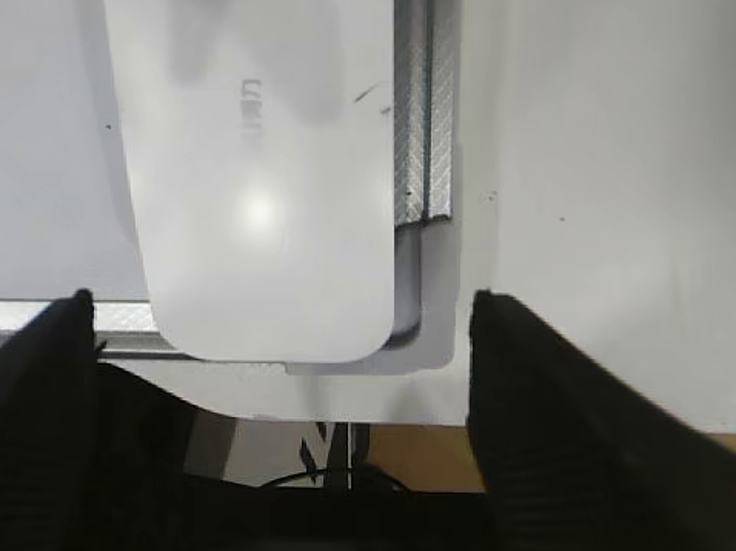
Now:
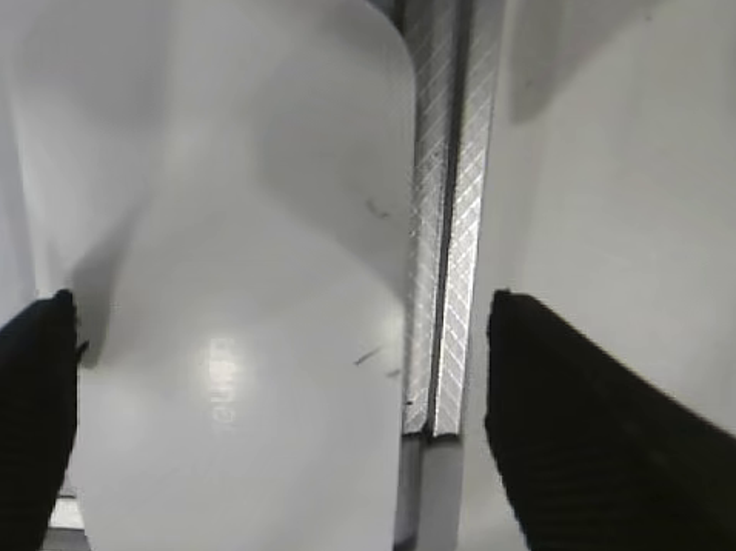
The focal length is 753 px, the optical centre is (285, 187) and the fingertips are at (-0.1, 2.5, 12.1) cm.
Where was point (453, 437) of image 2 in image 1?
[445, 218]
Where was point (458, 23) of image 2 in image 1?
out of view
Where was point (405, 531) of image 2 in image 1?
[410, 318]
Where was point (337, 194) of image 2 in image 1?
out of view
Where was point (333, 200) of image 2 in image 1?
out of view
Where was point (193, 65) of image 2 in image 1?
out of view
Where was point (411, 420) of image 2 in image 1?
[410, 209]
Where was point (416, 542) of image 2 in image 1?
[419, 326]
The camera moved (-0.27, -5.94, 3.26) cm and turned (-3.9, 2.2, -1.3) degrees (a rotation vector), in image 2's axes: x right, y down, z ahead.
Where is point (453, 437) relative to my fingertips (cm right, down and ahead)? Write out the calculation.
In image 1: (445, 218)
Lens distortion: small
Without the rotation = (445, 218) rotated by (3.9, -2.2, 1.3) degrees = (415, 170)
Parallax in y = 170 − 437 = -267 px
Pixels from centre = 170 − 187 = -17 px
Depth = (focal length × move down − pixels from centre × move ahead) / parallax = (753 × (-5.94) − (-17) × 3.26) / (-267) = (-4472.82 − (-55.42)) / (-267) = -4417.4 / (-267) = 16.5 cm
Right of the camera = (x − centre x) × depth / focal length = (453 − 285) × 16.5 / 753 = 3.7 cm
Down from the camera = (y − centre y) × depth / focal length = (437 − 187) × 16.5 / 753 = 5.5 cm
From the fingertips = (right, down, depth) − fingertips = (3.7, 5.5, 16.5) − (-0.1, 2.5, 12.1) = (3.8, 3.0, 4.4) cm
Between the fingers? no
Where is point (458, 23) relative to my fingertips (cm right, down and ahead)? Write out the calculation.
In image 1: out of view, so can't triangulate
Depth ≈ 13.4 cm
Right of the camera = (x − centre x) × depth / focal length = (458 − 285) × 13.4 / 753 = 3.1 cm
Down from the camera = (y − centre y) × depth / focal length = (23 − 187) × 13.4 / 753 = -2.9 cm
From the fingertips = (right, down, depth) − fingertips = (3.1, -2.9, 13.4) − (-0.1, 2.5, 12.1) = (3.2, -5.4, 1.3) cm
Between the fingers? no
